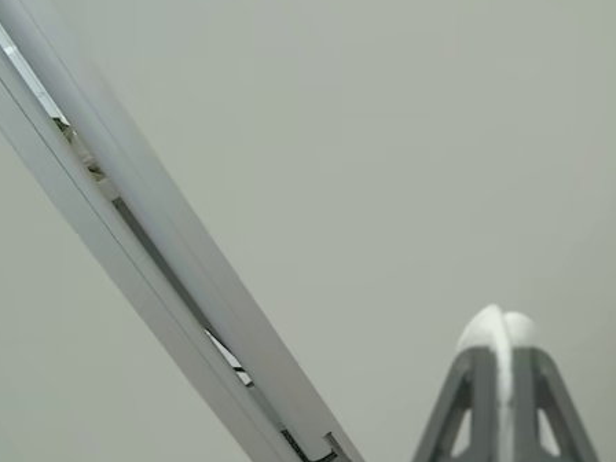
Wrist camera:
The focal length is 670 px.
(1) what depth is point column 399, row 151 at
Solution: 62.2 centimeters
(2) Estimate how far from the lens point column 256, row 455 is.
Solution: 54.9 centimeters
(3) between point column 534, row 73 and point column 33, row 121 which is further from camera
Solution: point column 534, row 73
(4) If you stretched a string from point column 256, row 455 straight to point column 296, row 455, how long would it be?
Solution: 3.2 centimeters
(5) Let me know the depth of point column 83, row 230.
Solution: 53.6 centimeters
(6) the depth at point column 239, row 161?
Solution: 57.3 centimeters
